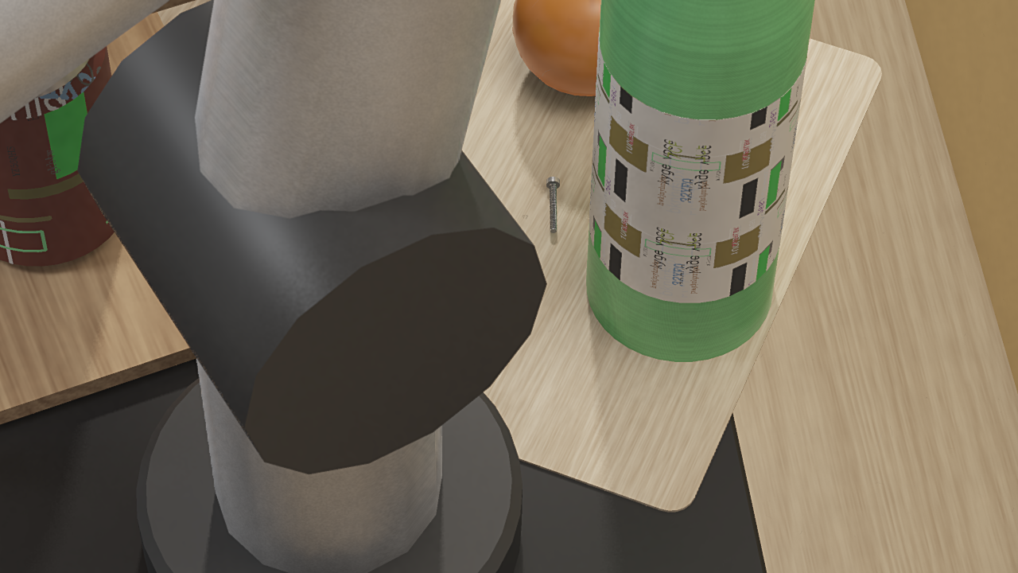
farther from viewpoint the spot at pixel (837, 200) vs the bolt at (553, 188) - The spot at pixel (837, 200)
distance from camera to the spot at pixel (57, 39) - 70.7 cm
the spot at pixel (196, 430) camera distance - 104.6 cm
the spot at pixel (29, 236) depth value - 110.1 cm
the spot at pixel (84, 502) z-depth - 106.9 cm
the bolt at (553, 188) ↔ the spot at pixel (49, 228) distance - 20.8 cm
the spot at pixel (837, 200) to the spot at pixel (29, 236) straight line - 109.3 cm
